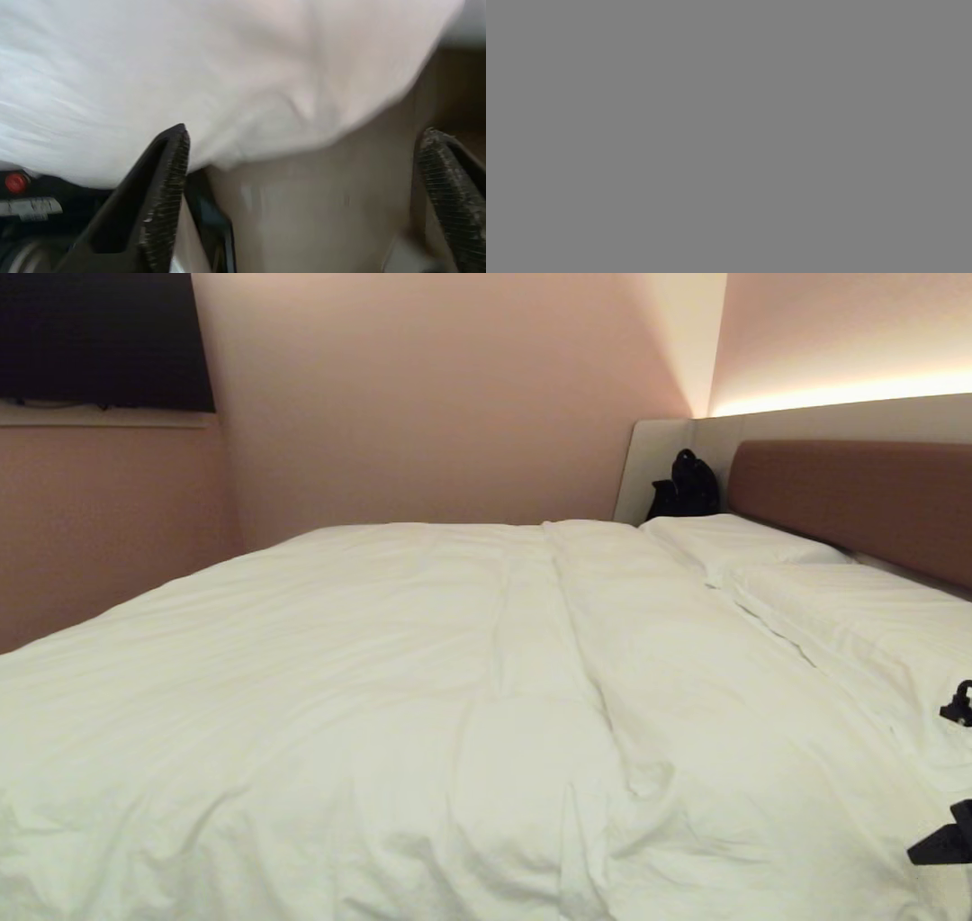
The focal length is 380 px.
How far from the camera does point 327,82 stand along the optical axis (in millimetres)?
235

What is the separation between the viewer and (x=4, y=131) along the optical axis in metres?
0.279

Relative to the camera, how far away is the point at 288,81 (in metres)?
0.235

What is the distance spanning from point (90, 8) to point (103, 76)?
44 millimetres

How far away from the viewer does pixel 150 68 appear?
0.736 ft

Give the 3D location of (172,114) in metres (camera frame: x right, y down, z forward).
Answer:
(-0.046, -0.014, 0.253)

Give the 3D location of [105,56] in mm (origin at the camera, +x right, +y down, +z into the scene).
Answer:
(-75, -44, 219)

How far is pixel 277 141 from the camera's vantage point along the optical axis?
282 mm

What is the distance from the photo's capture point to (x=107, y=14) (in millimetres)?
200

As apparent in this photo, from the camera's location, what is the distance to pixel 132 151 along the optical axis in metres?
0.284

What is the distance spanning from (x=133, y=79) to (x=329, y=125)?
130 millimetres

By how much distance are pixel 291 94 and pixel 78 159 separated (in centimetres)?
16.9

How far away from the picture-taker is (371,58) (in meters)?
0.224

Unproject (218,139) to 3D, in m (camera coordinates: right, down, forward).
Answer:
(-0.017, 0.003, 0.276)

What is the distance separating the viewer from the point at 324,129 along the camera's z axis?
26.4 cm
